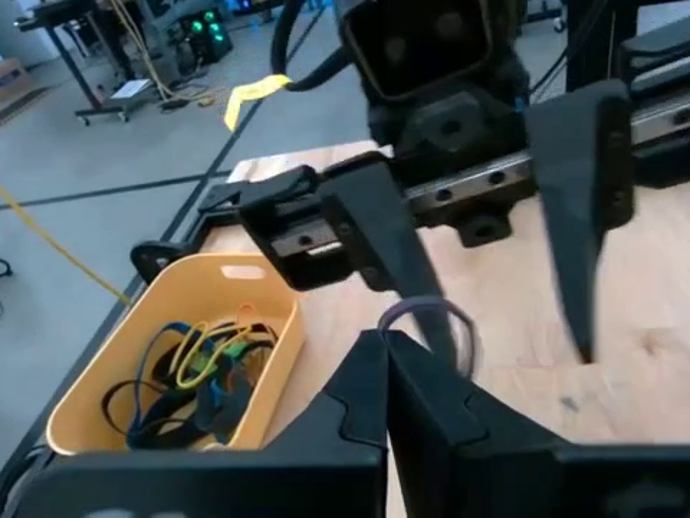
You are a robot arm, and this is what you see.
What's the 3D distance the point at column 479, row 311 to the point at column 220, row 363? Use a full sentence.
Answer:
distance from the point at column 479, row 311 to the point at column 220, row 363 is roughly 22 centimeters
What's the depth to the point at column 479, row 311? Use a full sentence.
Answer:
The depth of the point at column 479, row 311 is 41 centimeters.
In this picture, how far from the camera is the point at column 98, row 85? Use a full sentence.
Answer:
The scene depth at the point at column 98, row 85 is 441 centimeters.
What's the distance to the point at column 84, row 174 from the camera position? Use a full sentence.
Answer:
The distance between the camera and the point at column 84, row 174 comes out to 324 centimeters.
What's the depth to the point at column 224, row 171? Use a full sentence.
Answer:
In camera coordinates, the point at column 224, row 171 has a depth of 270 centimeters.
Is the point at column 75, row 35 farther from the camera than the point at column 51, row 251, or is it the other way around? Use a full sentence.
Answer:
Of the pair the point at column 75, row 35 and the point at column 51, row 251, the one farther out is the point at column 75, row 35.
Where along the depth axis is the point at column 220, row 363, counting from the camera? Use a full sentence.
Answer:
Seen from the camera, the point at column 220, row 363 lies at a depth of 38 centimeters.
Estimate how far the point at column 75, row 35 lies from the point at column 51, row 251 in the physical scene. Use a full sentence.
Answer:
The vector from the point at column 51, row 251 to the point at column 75, row 35 has a length of 278 centimeters.
